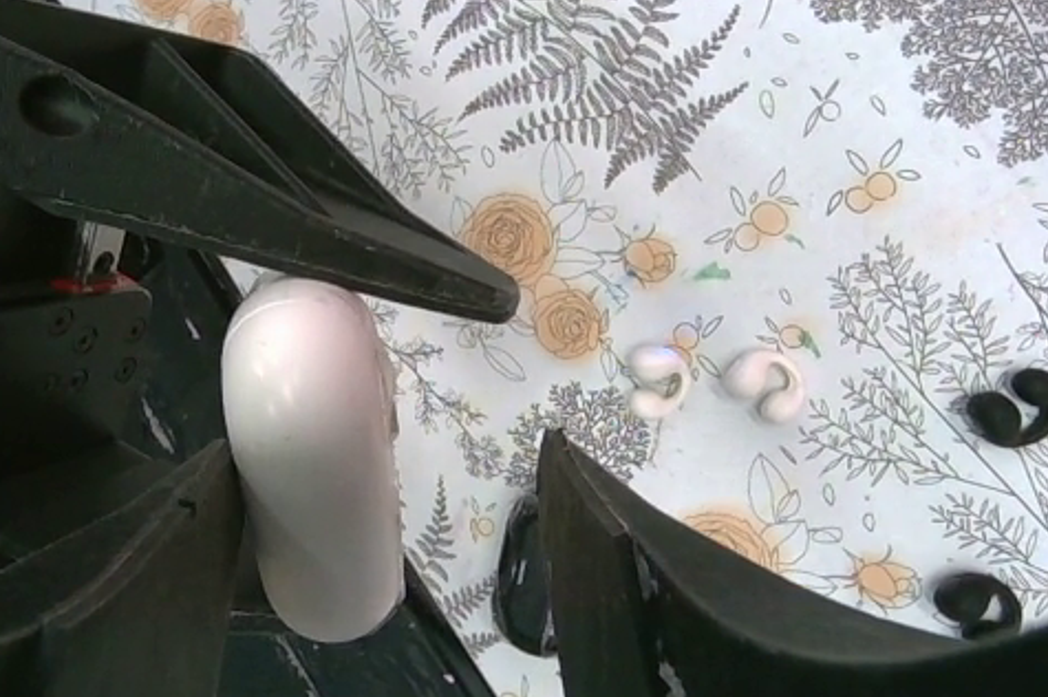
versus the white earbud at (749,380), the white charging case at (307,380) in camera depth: closer
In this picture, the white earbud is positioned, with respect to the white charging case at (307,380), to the right.
